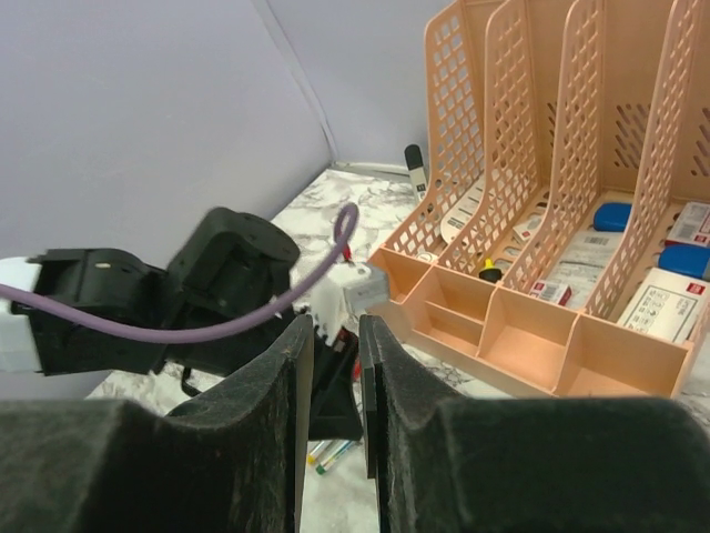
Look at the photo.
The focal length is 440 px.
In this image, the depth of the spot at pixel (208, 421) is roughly 6.5 cm.
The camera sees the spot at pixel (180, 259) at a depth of 30.5 cm.
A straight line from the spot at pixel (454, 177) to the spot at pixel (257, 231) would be 38.3 cm long.
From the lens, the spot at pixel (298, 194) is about 88.3 cm away.
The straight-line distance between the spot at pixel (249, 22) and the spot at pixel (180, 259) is 61.2 cm.
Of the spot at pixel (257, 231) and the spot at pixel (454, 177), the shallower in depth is the spot at pixel (257, 231).
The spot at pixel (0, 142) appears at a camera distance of 56.4 cm.
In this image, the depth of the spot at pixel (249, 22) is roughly 74.8 cm.
